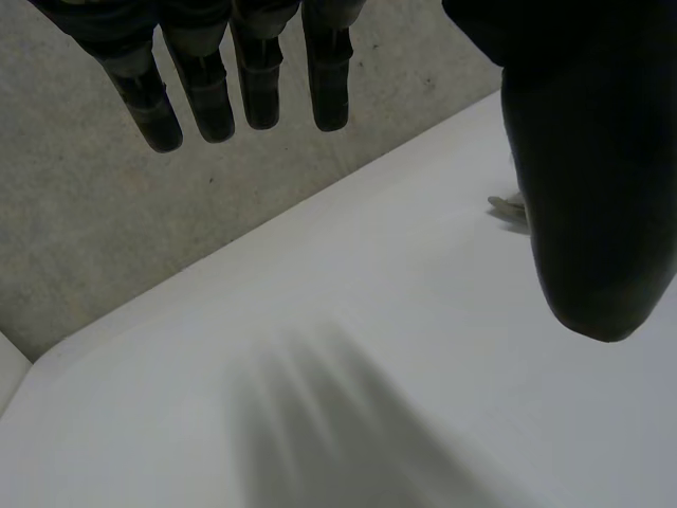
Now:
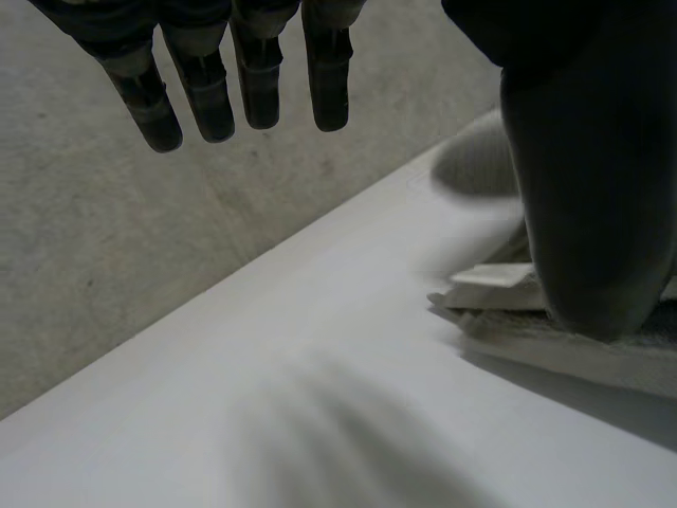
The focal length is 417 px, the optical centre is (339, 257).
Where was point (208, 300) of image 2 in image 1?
[315, 203]
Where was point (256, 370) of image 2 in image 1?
[389, 247]
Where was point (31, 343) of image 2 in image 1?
[161, 230]
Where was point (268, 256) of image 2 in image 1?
[368, 168]
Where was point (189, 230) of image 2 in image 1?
[298, 137]
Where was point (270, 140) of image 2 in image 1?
[376, 51]
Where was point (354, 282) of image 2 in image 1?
[476, 179]
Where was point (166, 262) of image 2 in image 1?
[275, 167]
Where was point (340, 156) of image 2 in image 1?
[442, 72]
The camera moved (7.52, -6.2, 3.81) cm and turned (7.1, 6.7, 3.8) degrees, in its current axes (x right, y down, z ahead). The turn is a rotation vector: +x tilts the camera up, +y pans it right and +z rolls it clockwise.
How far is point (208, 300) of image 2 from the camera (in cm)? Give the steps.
Match in image 1: (315, 203)
Lens distortion: small
Without the rotation = (315, 203) rotated by (-7.1, -6.7, -3.8) degrees = (264, 258)
Parallax in x = 264 - 208 = 56 px
Pixels from centre = 264 - 339 = -75 px
Depth = (focal length * move right - pixels from centre * move ahead) / parallax = (417 * 7.52 - (-75) * 3.81) / 56 = (3135.84 - (-285.75)) / 56 = 3421.59 / 56 = 61.1 cm
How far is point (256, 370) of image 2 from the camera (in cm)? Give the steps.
Match in image 1: (389, 247)
Lens distortion: small
Without the rotation = (389, 247) rotated by (-7.1, -6.7, -3.8) degrees = (341, 297)
Parallax in x = 341 - 256 = 85 px
Pixels from centre = 341 - 339 = 2 px
Depth = (focal length * move right - pixels from centre * move ahead) / parallax = (417 * 7.52 - 2 * 3.81) / 85 = (3135.84 - 7.62) / 85 = 3128.22 / 85 = 36.8 cm
